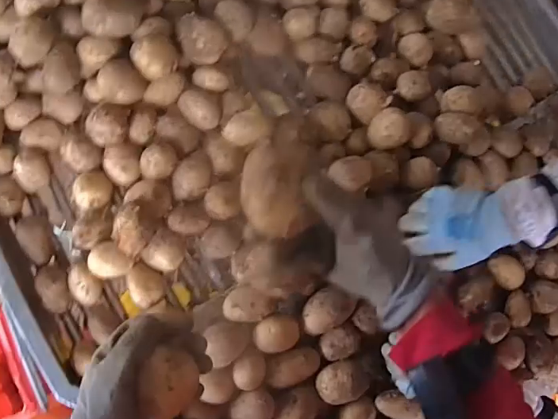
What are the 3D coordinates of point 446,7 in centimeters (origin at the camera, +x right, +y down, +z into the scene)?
(25.0, -30.0, 65.1)

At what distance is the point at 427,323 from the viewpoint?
1.331ft

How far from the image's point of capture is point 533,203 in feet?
1.709

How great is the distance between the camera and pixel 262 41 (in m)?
0.676

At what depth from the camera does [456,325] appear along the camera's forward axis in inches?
15.82

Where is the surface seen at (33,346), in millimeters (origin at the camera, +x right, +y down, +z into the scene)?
(-301, 167, 529)

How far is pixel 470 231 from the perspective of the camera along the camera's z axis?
21.83 inches

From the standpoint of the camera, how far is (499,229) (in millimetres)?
548

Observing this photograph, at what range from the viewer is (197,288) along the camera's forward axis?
0.628 meters

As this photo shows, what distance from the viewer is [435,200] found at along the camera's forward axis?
1.930 feet

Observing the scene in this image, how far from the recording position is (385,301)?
42.4 centimetres
